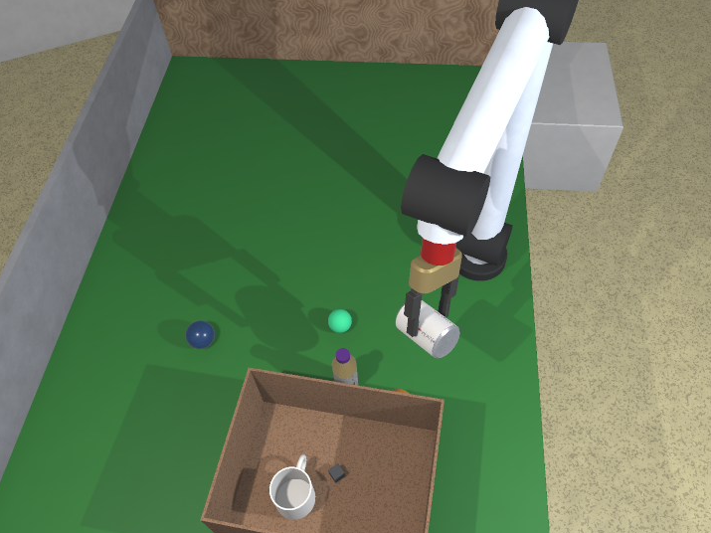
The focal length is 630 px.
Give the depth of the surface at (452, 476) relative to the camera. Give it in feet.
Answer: 4.3 feet.
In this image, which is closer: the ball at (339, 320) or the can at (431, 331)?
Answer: The can.
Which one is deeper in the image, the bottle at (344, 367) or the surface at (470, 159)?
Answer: The bottle at (344, 367).
